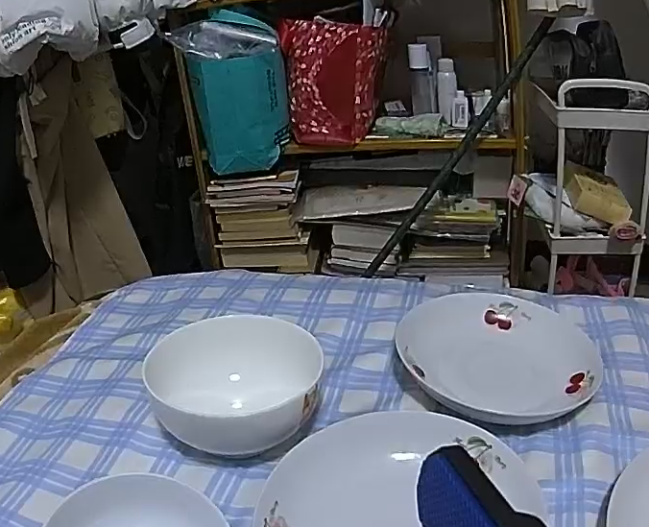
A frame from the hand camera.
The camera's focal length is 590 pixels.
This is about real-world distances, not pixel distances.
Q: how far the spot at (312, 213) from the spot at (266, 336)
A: 32 inches
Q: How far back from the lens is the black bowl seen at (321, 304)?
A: There isn't a black bowl in this view.
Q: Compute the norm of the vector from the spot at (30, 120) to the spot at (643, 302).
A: 43 inches
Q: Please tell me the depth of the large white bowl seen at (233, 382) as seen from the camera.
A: 19 inches
